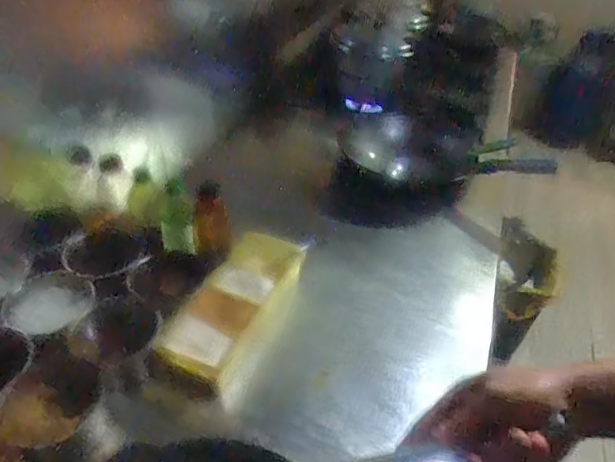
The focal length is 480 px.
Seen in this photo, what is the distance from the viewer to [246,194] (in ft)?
3.886

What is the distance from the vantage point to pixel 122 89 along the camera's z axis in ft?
3.071

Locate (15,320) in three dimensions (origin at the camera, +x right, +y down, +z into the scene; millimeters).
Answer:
(-434, 133, 718)

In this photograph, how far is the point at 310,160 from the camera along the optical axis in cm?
113.7

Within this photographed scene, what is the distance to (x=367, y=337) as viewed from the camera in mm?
818

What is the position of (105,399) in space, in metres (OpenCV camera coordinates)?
(-0.280, 0.234, 0.670)

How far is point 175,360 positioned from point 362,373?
0.287 meters

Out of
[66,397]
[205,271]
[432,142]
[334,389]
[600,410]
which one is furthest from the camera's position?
[432,142]

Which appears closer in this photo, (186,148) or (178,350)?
(178,350)

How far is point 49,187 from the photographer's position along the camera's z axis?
79.0cm

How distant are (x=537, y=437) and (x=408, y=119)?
2.370 feet

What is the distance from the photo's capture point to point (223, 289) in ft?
2.645

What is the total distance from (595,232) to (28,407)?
5.247 feet

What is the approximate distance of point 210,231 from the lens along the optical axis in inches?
34.63

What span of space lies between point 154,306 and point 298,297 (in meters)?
0.247

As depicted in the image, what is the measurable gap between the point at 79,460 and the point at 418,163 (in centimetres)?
86.5

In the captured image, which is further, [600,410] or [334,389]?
[334,389]

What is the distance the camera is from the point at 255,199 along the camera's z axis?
120.4cm

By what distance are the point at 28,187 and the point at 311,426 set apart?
58.4cm

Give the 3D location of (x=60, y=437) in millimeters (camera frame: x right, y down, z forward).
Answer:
(-325, 272, 635)

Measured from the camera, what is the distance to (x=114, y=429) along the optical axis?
2.157 feet

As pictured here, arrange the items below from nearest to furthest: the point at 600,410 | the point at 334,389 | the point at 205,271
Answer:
1. the point at 600,410
2. the point at 334,389
3. the point at 205,271

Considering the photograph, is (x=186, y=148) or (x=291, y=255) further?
(x=186, y=148)
